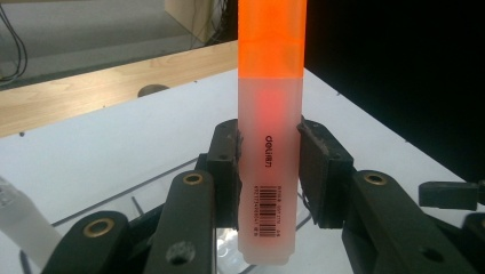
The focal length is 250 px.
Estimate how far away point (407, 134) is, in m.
0.530
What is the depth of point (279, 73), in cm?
9.2
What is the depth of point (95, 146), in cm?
25.1
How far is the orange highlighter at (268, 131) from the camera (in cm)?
9.5
